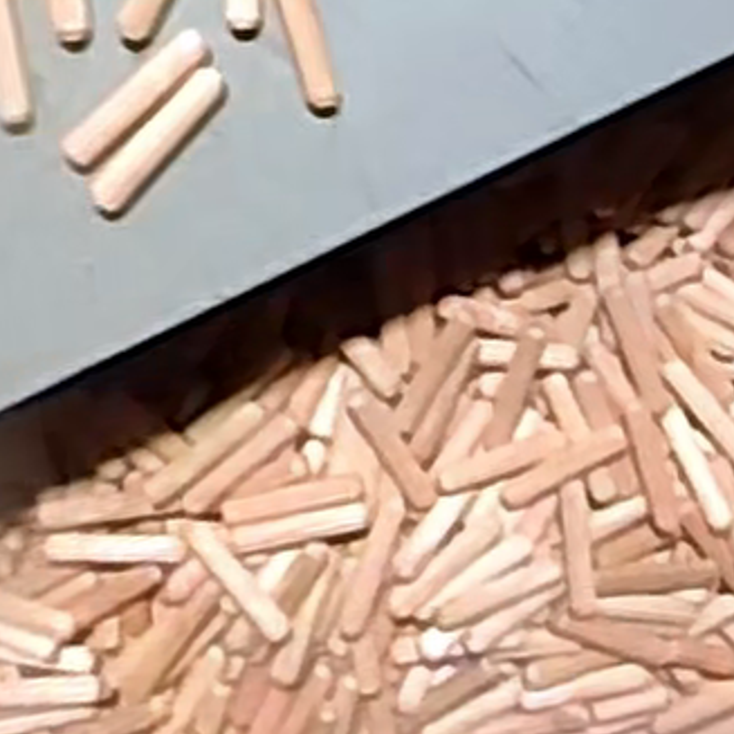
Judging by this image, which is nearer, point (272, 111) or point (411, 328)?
point (272, 111)

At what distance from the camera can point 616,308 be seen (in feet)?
1.135

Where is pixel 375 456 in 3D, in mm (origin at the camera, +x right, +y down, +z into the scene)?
(2, 19, 340)

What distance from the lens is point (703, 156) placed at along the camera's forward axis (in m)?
0.352

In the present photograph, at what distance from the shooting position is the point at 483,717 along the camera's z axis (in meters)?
0.360

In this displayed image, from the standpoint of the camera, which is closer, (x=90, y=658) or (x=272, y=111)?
(x=272, y=111)

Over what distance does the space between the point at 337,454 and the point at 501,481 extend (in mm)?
36

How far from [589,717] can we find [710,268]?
0.103 meters

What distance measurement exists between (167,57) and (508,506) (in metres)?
0.130

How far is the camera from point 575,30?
266 mm

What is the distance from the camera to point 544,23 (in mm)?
267

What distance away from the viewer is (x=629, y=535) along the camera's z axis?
13.79 inches

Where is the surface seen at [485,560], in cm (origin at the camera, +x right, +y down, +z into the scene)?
(2.6, 4.1, 34.6)

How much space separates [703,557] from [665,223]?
0.074 metres

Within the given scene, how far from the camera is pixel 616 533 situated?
349 mm

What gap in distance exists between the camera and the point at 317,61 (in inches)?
10.49

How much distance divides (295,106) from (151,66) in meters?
0.025

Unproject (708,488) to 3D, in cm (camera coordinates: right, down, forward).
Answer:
(7.4, 2.6, 34.8)

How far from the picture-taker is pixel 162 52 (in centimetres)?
26.6
